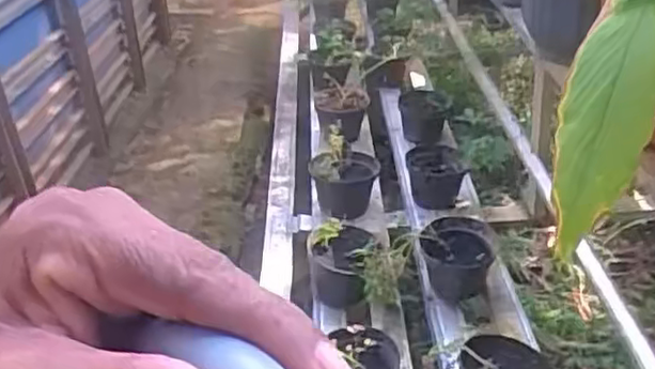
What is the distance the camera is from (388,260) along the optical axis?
60.26 inches

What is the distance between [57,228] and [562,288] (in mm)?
1941

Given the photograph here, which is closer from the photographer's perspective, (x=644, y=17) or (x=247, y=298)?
(x=247, y=298)

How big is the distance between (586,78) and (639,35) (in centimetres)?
6.4

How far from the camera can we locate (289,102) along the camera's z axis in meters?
2.38

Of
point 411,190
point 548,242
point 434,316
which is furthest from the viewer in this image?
point 548,242

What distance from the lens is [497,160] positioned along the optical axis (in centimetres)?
225.3

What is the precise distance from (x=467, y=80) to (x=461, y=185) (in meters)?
1.15

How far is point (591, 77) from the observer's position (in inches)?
27.81

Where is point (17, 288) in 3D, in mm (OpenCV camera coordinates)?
(-80, 27, 188)

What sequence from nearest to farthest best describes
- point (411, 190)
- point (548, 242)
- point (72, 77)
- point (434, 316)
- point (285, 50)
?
1. point (434, 316)
2. point (411, 190)
3. point (548, 242)
4. point (72, 77)
5. point (285, 50)

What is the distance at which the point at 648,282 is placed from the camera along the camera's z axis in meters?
2.03

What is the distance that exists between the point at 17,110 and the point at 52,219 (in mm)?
2256

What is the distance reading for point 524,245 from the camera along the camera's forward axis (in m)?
2.10

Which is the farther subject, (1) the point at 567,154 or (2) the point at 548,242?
(2) the point at 548,242

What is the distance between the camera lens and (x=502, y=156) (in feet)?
7.40

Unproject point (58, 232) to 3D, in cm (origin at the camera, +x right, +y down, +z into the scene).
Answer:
(-6.9, 1.2, 18.7)

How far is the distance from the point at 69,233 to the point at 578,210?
612 millimetres

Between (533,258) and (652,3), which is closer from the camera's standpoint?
(652,3)

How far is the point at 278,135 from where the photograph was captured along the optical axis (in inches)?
94.04

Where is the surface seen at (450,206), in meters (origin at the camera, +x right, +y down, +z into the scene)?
(0.331, 0.060, 1.914)

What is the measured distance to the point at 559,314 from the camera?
1.93 meters

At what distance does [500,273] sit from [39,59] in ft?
5.11
